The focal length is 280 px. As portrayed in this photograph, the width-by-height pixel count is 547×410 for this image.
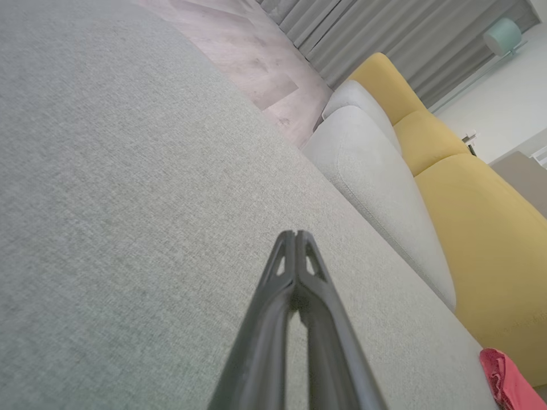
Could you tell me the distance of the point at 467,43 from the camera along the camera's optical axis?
283.5 centimetres

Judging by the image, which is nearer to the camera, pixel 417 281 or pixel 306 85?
pixel 417 281

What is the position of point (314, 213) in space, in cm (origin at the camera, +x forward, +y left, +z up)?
(31.1, -4.7, -0.9)

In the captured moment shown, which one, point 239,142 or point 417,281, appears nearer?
point 239,142

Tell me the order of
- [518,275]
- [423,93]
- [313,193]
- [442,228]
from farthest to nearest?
[423,93] → [442,228] → [518,275] → [313,193]

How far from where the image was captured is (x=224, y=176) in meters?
0.240

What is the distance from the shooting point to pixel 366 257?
33.4cm

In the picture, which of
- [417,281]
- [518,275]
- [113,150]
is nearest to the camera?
[113,150]

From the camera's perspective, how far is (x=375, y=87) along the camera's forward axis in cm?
255.1

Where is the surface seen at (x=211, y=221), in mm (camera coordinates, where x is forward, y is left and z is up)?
(201, 43, -12)

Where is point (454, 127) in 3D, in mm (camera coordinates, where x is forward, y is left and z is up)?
(2356, -1597, 692)

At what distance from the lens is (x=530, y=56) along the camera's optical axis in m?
2.207

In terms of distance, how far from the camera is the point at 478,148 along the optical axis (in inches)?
72.57

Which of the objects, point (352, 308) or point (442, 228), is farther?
point (442, 228)

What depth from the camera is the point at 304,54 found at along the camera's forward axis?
3.311m

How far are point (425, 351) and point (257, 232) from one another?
0.249 metres

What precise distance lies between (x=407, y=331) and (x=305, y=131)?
1548 mm

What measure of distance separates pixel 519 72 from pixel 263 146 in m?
2.949

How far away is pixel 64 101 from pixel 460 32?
149.94 inches

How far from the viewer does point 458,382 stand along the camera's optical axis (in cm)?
31.1

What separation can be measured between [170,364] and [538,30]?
13.018 ft

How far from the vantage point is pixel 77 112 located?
0.598 feet
